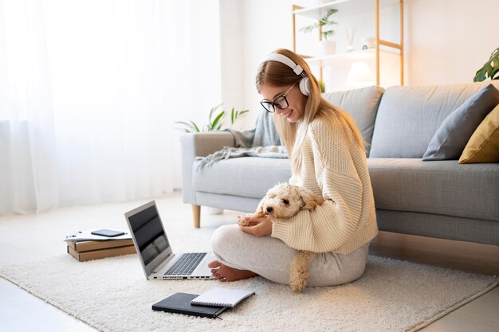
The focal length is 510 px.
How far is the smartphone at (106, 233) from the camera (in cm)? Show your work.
Edge pixels: (91, 231), (124, 234)
Physical size across the view ≈ 16.1 cm
Size in pixels = sqrt((124 - 91)^2 + (234 - 231)^2) = 33 px
Depth = focal length * physical size / size in pixels = 510 * 16.1 / 33 = 248.8 cm
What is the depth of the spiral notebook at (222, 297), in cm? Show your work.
Edge pixels: (190, 303), (255, 293)
Physical size across the view ≈ 21.4 cm
Size in pixels = sqrt((255 - 190)^2 + (303 - 293)^2) = 66 px
Depth = focal length * physical size / size in pixels = 510 * 21.4 / 66 = 165.4 cm
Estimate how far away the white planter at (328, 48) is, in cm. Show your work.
Edge pixels: (319, 47), (336, 47)
Physical size across the view ≈ 14.3 cm
Size in pixels = 336 - 319 = 17 px
Depth = focal length * physical size / size in pixels = 510 * 14.3 / 17 = 429.0 cm
